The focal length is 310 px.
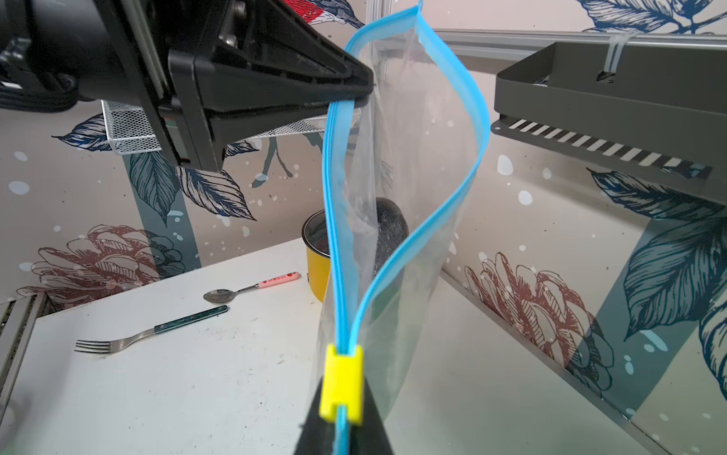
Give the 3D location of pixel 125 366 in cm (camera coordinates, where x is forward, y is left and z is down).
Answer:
(44.4, 36.0, 19.6)

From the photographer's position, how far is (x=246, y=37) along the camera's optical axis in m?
0.129

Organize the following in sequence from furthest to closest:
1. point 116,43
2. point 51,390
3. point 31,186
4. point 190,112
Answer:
point 31,186
point 51,390
point 190,112
point 116,43

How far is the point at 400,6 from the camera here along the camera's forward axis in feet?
2.047

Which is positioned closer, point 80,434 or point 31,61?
point 31,61

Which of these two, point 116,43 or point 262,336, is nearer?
point 116,43

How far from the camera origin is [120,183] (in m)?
0.540

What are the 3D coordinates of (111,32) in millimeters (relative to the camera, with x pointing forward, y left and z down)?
(91, 82, -59)

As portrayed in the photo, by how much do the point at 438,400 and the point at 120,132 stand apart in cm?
61.1

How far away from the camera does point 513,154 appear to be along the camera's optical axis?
0.527 metres

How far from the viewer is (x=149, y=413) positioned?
0.395 m

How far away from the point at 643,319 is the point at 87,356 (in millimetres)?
803

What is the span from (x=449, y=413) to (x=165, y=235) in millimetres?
613

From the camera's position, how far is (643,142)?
0.857 ft

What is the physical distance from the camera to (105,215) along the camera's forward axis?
0.546 m

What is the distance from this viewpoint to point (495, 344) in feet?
1.757

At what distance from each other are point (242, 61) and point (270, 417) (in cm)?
42.2

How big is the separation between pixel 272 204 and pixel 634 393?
714 millimetres

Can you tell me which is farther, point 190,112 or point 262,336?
point 262,336

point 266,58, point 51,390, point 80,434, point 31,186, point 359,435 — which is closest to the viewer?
point 359,435

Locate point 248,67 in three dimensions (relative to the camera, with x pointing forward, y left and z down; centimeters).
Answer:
(11.7, 4.6, -6.0)

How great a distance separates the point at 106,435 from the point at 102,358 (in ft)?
0.411

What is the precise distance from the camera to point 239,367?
18.07 inches
